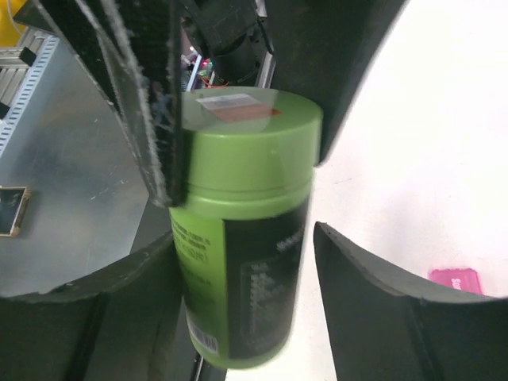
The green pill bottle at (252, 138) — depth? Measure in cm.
7.5cm
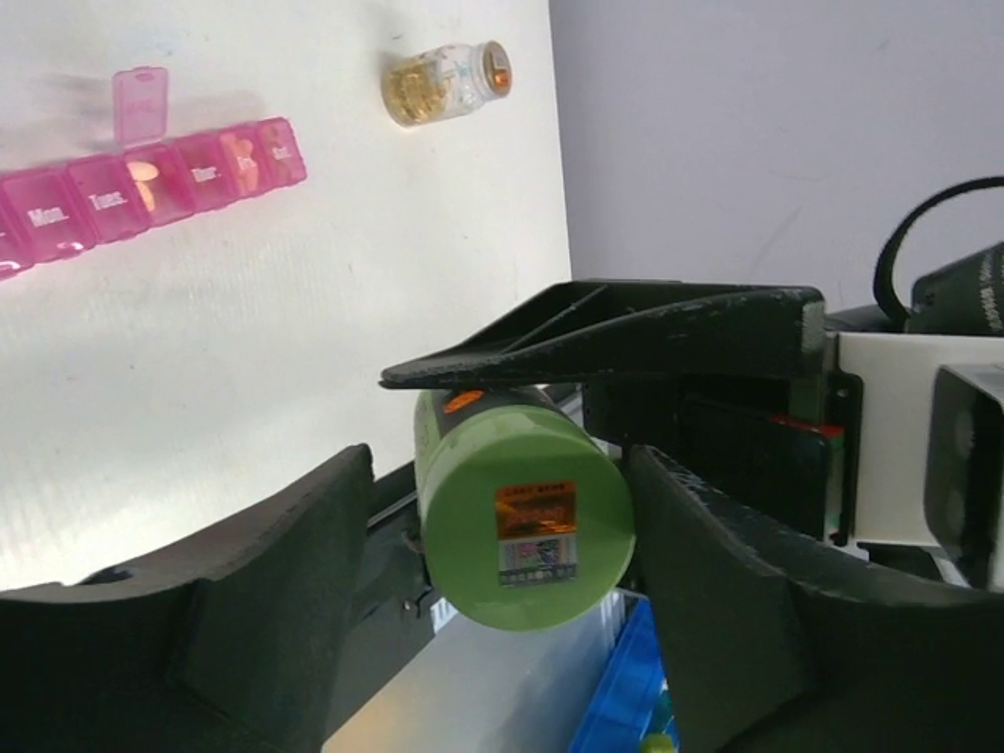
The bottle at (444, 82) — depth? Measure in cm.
45.7cm
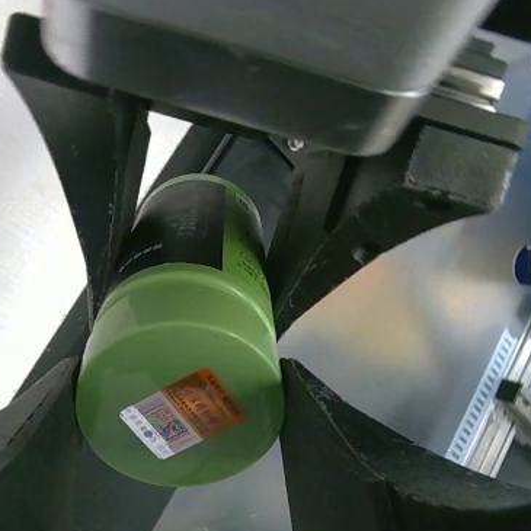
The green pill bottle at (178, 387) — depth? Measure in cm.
13.3cm
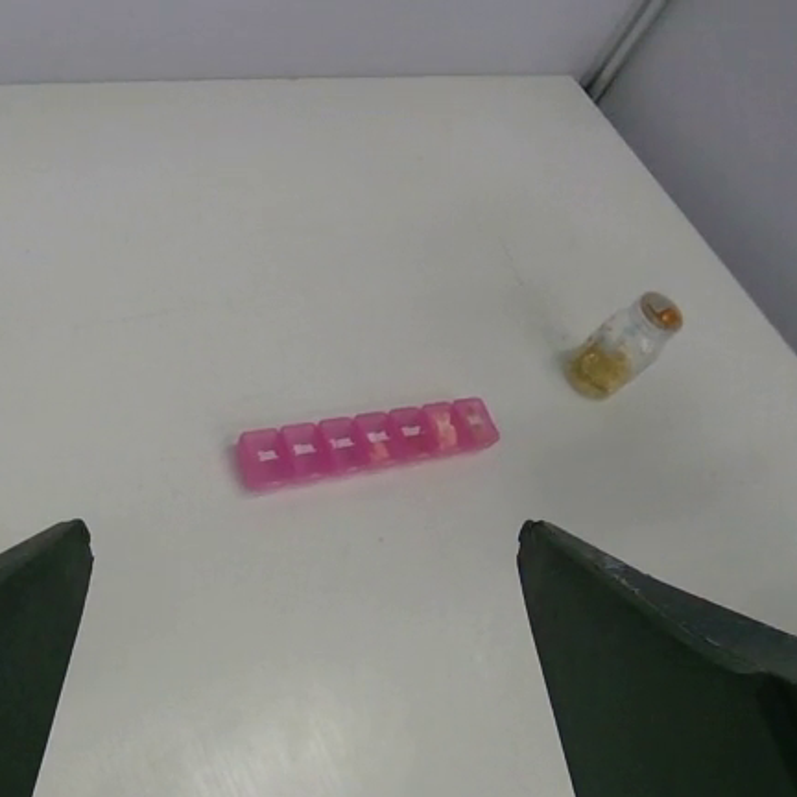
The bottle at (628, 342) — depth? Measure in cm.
57.7cm
